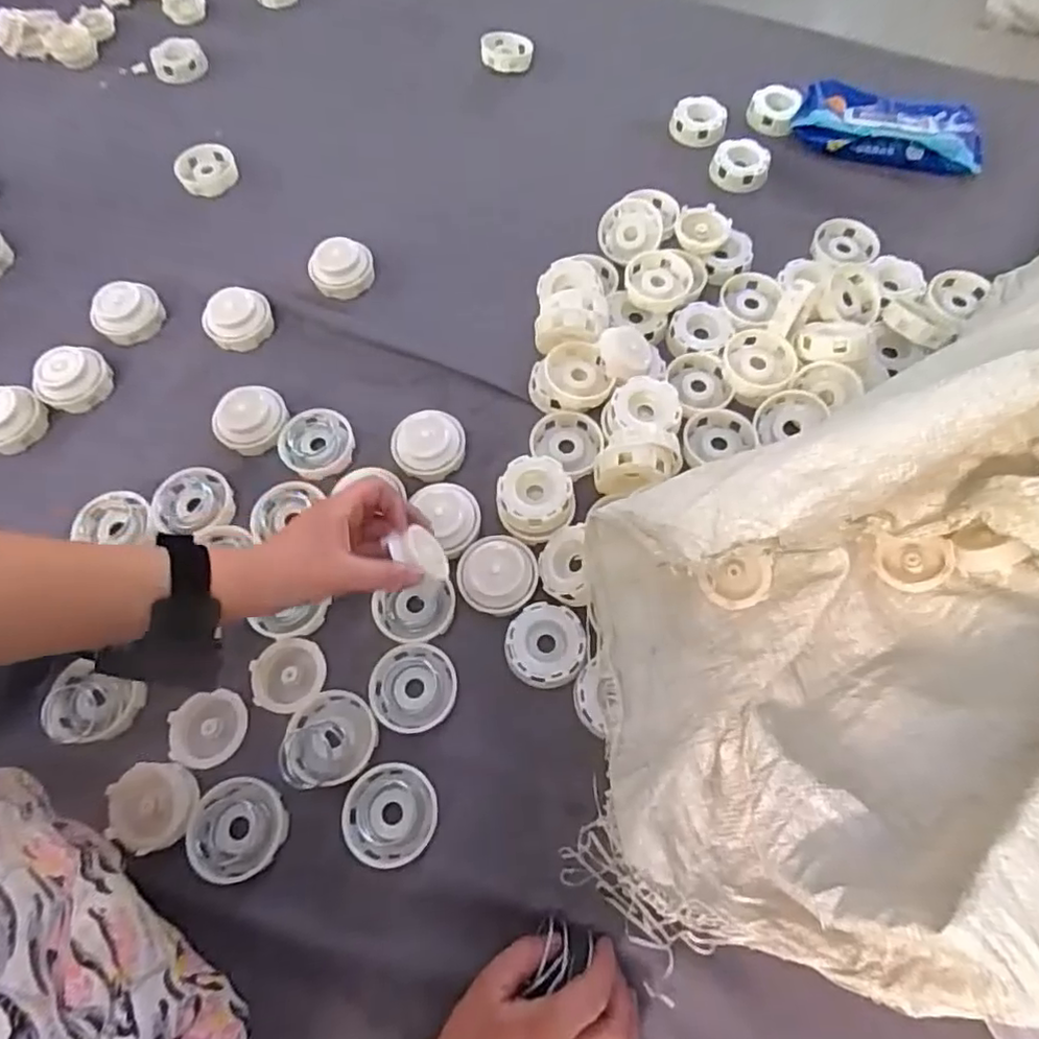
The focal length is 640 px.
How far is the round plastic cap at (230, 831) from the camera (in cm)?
43.1
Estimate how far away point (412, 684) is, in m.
0.464
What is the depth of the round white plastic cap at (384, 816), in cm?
43.3
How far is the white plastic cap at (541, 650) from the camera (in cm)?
48.3
